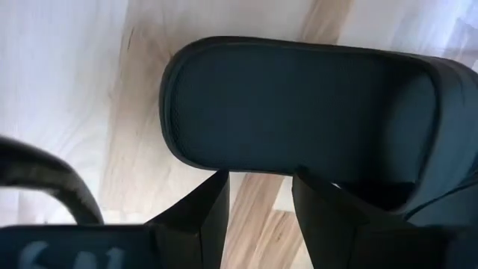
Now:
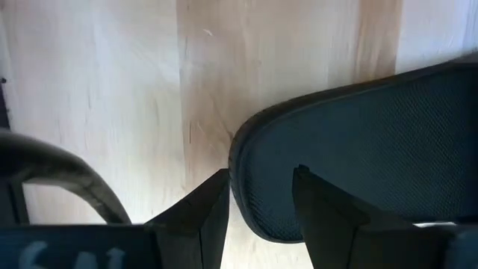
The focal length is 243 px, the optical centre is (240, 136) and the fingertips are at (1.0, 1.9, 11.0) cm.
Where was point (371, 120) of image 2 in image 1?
[300, 77]
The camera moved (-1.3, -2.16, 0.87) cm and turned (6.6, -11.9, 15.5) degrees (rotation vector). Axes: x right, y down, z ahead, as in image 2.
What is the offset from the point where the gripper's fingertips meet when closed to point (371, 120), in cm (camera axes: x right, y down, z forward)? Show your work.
Match in image 1: (300, 77)
Lens distortion: small
Without the rotation = (300, 77) rotated by (-6.6, 11.9, -15.5) degrees = (339, 81)
Shift in y = 81 - 120 = -39 px
Pixels from centre = 81 - 136 = -55 px
Depth = (focal length × move down - pixels from centre × move ahead) / shift = (243 × (-2.16) - (-55) × 0.87) / (-39) = (-524.88 - (-47.85)) / (-39) = -477.03 / (-39) = 12.2 cm
Right of the camera = (x - centre x) × depth / focal length = (371 - 240) × 12.2 / 243 = 6.6 cm
Down from the camera = (y - centre y) × depth / focal length = (120 - 136) × 12.2 / 243 = -0.8 cm
From the fingertips = (right, down, depth) - fingertips = (6.6, -0.8, 12.2) - (1.0, 1.9, 11.0) = (5.6, -2.7, 1.2) cm
Between the fingers? no
